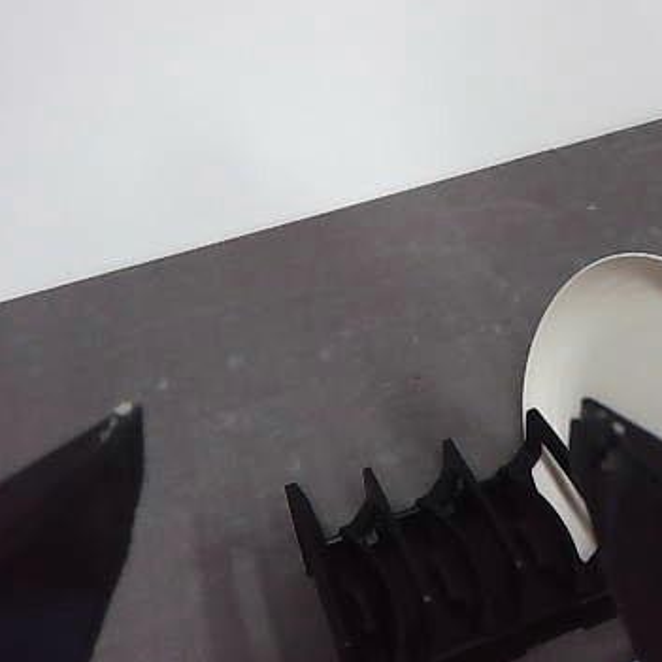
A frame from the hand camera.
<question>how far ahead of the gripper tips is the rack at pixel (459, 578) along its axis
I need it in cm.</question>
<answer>32.1 cm</answer>
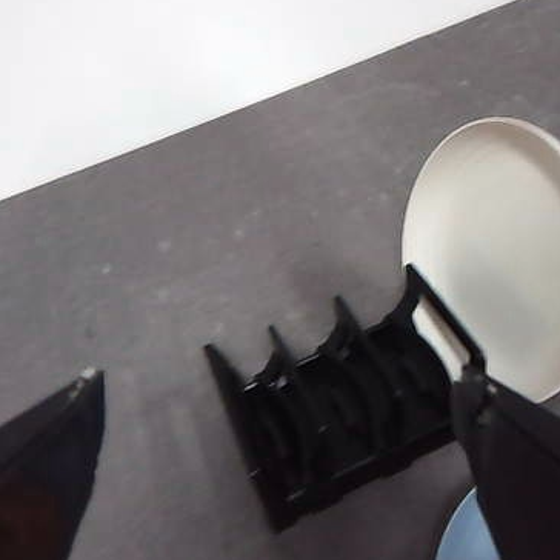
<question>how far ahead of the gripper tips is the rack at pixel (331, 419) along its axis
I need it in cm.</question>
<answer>33.6 cm</answer>
